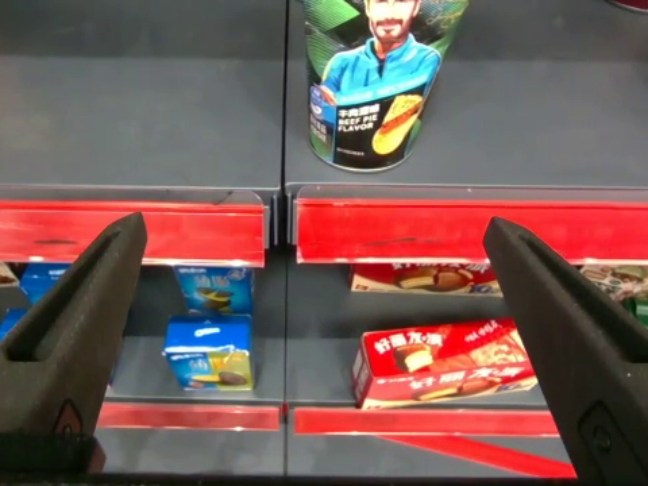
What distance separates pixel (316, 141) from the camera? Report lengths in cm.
Pixel (316, 141) sits about 26.1 cm away.

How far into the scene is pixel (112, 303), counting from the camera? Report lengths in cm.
The depth is 9.7 cm.

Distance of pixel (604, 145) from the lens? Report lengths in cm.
That's 28.7 cm.

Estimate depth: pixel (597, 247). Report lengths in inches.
10.8 in.

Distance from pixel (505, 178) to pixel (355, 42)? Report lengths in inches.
Close to 4.8 in.

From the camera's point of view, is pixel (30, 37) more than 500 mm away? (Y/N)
N

